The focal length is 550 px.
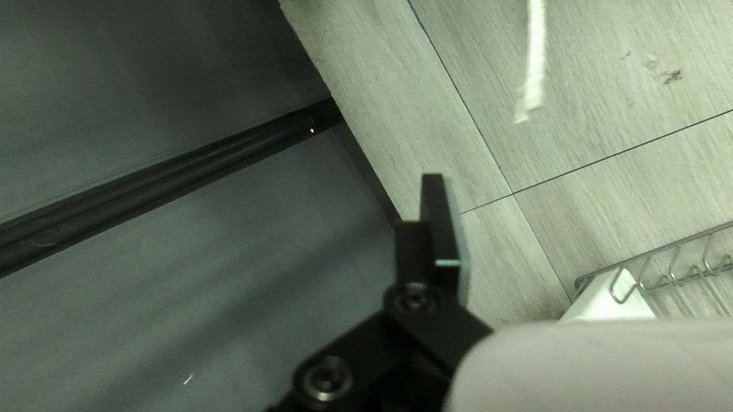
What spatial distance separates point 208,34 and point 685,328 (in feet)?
2.218

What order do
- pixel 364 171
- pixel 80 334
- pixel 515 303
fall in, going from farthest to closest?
pixel 364 171 > pixel 515 303 > pixel 80 334

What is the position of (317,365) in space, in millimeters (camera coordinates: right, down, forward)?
(-8, 28, 98)

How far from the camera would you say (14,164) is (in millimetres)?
517

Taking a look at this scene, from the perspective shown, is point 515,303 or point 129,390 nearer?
point 129,390

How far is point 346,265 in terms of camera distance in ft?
2.207

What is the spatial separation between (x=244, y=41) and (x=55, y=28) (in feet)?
0.695

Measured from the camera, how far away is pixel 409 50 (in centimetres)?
55.8

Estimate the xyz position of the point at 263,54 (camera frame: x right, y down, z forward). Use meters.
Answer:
(-0.133, -0.195, 0.718)

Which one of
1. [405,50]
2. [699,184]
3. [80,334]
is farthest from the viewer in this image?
[405,50]

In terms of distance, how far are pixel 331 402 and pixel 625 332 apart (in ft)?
0.155

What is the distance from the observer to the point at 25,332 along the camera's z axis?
0.479 meters

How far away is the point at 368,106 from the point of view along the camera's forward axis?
2.055 feet

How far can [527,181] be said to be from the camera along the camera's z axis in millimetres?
529

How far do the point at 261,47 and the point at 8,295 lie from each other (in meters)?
0.404

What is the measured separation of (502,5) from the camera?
1.556ft

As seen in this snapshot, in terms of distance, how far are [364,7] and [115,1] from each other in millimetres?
272

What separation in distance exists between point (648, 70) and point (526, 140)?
0.402 ft

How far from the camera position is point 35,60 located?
0.547 m

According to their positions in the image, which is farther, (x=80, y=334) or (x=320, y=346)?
(x=320, y=346)

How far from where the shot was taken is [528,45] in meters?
0.474

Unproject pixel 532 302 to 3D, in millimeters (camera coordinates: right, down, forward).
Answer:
(177, 103, 586)

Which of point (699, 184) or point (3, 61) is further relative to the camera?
point (3, 61)
